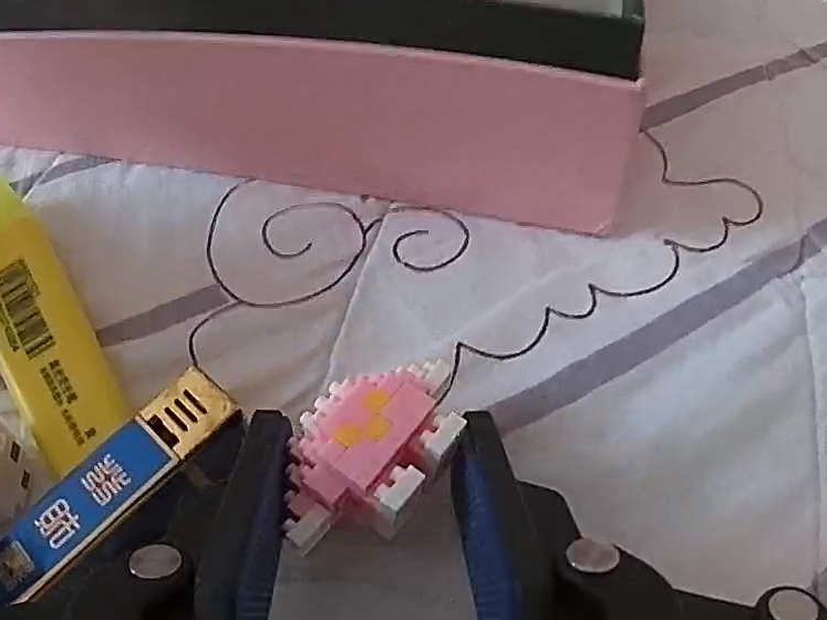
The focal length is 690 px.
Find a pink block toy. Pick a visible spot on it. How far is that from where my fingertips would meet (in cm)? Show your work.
Where the fingertips would meet: pixel (372, 451), depth: about 12.9 cm
Pink block toy: pixel (370, 445), depth: about 10.4 cm
Ahead = object depth - fingertip depth = 10.4 - 12.9 = -2.5 cm
Right of the fingertips: about -0.1 cm
Down from the fingertips: about -0.8 cm
Straight-line distance = sqrt(ahead^2 + right^2 + down^2) = sqrt((-2.5)^2 + (-0.1)^2 + (-0.8)^2) = 2.6 cm
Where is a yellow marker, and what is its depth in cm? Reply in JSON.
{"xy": [32, 321], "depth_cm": 14.4}
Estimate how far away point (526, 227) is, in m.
0.164
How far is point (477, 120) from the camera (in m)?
0.145
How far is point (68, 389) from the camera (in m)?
0.134
